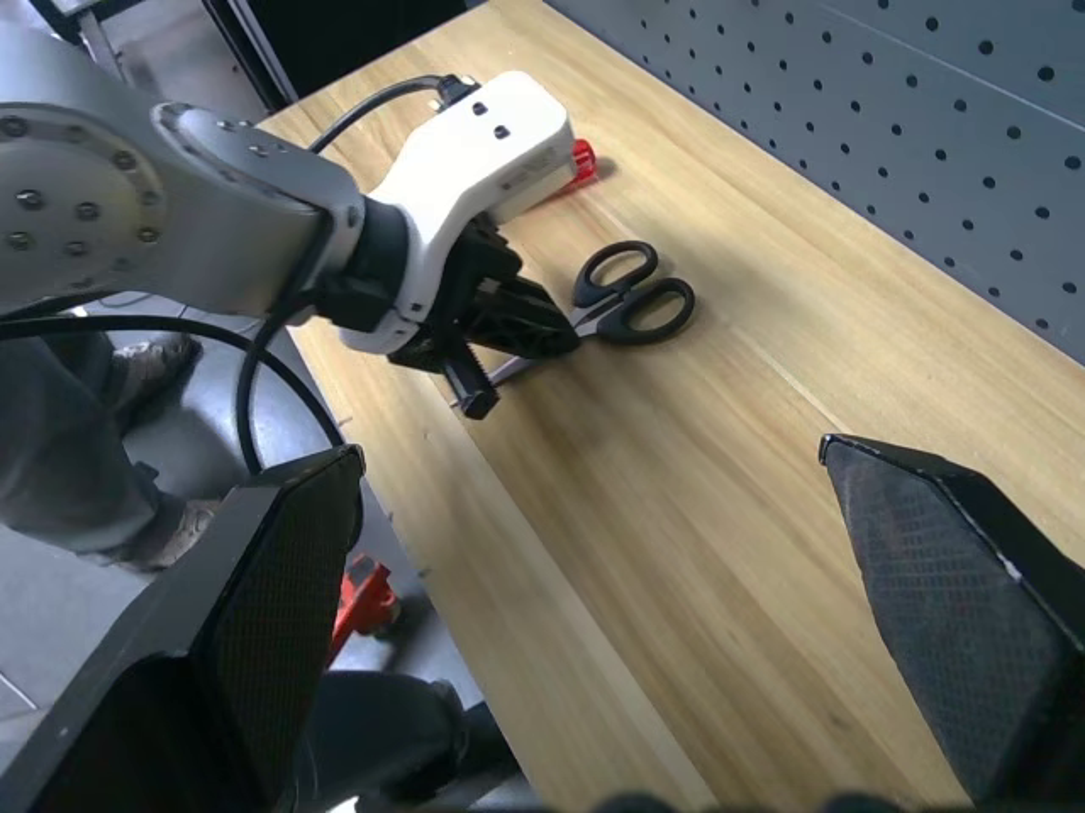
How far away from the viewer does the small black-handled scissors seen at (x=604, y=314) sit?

0.349 meters

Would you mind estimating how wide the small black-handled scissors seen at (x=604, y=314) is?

0.065 meters

